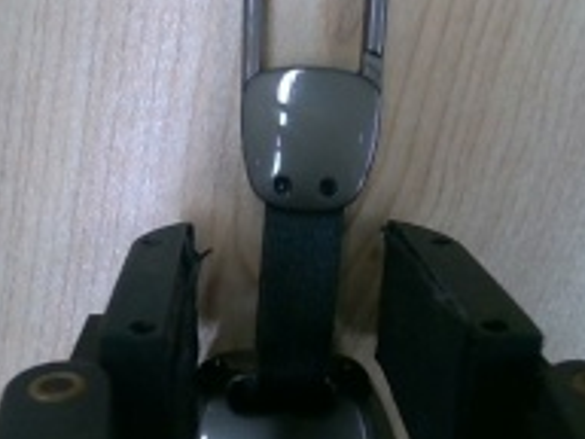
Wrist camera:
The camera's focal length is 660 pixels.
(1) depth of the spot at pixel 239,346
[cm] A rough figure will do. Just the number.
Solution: 12
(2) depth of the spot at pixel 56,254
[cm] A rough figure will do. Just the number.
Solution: 11
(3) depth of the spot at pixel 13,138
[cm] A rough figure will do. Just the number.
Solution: 11
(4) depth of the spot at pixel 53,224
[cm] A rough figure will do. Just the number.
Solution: 11
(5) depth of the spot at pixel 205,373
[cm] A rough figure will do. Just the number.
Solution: 9
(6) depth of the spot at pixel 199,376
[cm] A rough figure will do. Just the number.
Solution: 9
